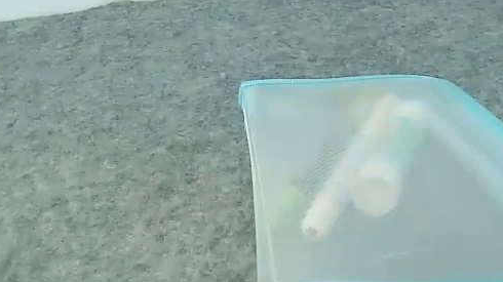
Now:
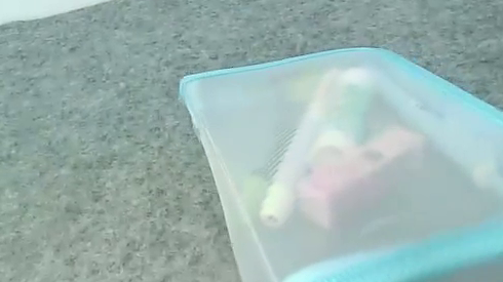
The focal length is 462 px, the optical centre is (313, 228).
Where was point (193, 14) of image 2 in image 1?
[295, 15]
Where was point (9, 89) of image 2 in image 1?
[115, 65]
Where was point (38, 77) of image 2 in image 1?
[142, 57]
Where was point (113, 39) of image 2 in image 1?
[216, 29]
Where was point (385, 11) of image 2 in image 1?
[488, 35]
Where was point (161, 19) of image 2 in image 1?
[264, 16]
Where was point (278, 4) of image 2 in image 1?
[380, 15]
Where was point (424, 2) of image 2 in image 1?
out of view
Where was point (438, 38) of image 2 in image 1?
out of view
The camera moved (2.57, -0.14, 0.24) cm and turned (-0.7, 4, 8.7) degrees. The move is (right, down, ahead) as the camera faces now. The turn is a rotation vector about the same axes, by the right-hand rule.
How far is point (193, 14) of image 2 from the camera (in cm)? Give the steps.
Match in image 1: (295, 15)
Lens distortion: small
Corrected for the turn = (295, 15) rotated by (0.7, -4, -8.7) degrees = (230, 14)
Disparity in x = 230 - 193 = 37 px
Pixels from centre = 230 - 313 = -83 px
Depth = (focal length * move right - pixels from centre * move ahead) / disparity = (462 * 2.57 - (-83) * 0.24) / 37 = (1187.34 - (-19.92)) / 37 = 1207.26 / 37 = 32.6 cm
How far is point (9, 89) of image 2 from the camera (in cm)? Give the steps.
Match in image 1: (115, 65)
Lens distortion: small
Corrected for the turn = (115, 65) rotated by (0.7, -4, -8.7) degrees = (51, 88)
Disparity in x = 51 - 9 = 42 px
Pixels from centre = 51 - 313 = -262 px
Depth = (focal length * move right - pixels from centre * move ahead) / disparity = (462 * 2.57 - (-262) * 0.24) / 42 = (1187.34 - (-62.88)) / 42 = 1250.22 / 42 = 29.8 cm
